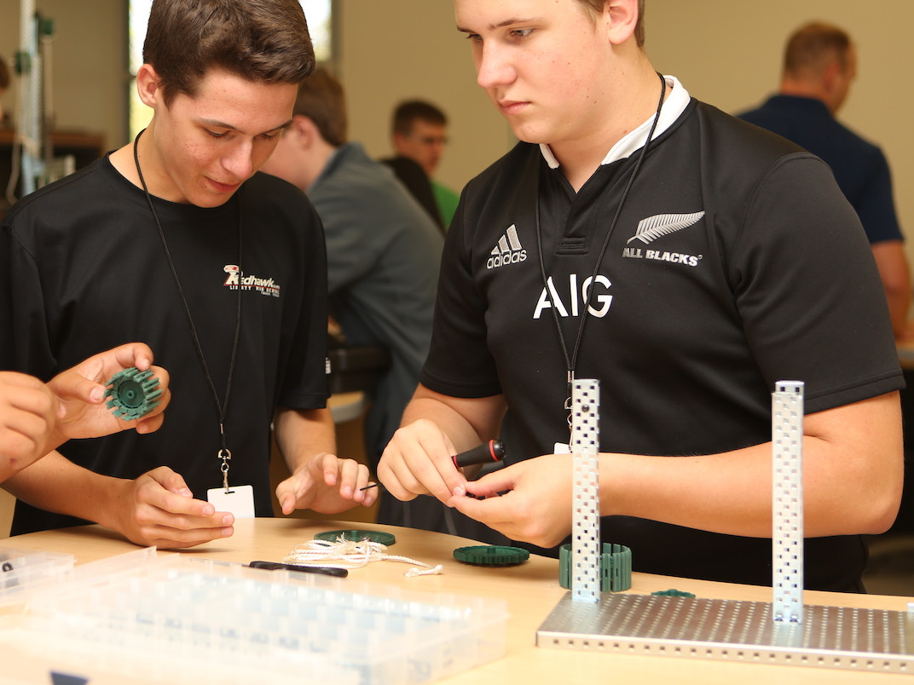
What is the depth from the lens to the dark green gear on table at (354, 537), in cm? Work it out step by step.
Opposite edges: (316, 534), (395, 539)
Real span across the line of sight ≈ 10.4 cm
Span in the image = √((395 - 316)² + (539 - 534)²) = 79 px
Focal length ≈ 1230 px
Distance from the camera = focal length × real span / span in the image = 1230 × 10.4 / 79 = 161.9 cm
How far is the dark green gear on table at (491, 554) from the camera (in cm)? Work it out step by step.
Opposite edges: (453, 555), (530, 555)
Real span across the line of sight ≈ 9.3 cm
Span in the image = 530 - 453 = 77 px
Distance from the camera = focal length × real span / span in the image = 1230 × 9.3 / 77 = 148.6 cm
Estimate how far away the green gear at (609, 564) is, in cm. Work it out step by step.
Opposite edges: (559, 567), (631, 568)
Real span across the line of sight ≈ 8.0 cm
Span in the image = √((631 - 559)² + (568 - 567)²) = 72 px
Distance from the camera = focal length × real span / span in the image = 1230 × 8.0 / 72 = 136.7 cm
